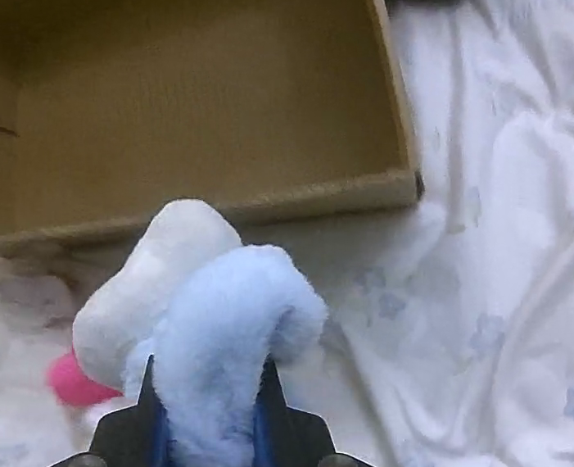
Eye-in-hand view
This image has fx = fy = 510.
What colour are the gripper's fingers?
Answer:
Black
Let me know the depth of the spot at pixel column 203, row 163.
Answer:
about 29.5 cm
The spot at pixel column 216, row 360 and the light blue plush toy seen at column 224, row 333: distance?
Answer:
about 0.6 cm
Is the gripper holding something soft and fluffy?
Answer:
Yes, it is.
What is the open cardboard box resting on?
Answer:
The cardboard box is resting on a wrinkled cloth with a faint floral pattern.
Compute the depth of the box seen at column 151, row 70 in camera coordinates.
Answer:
about 31.5 cm
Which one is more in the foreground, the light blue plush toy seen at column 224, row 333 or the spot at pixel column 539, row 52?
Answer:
the light blue plush toy seen at column 224, row 333
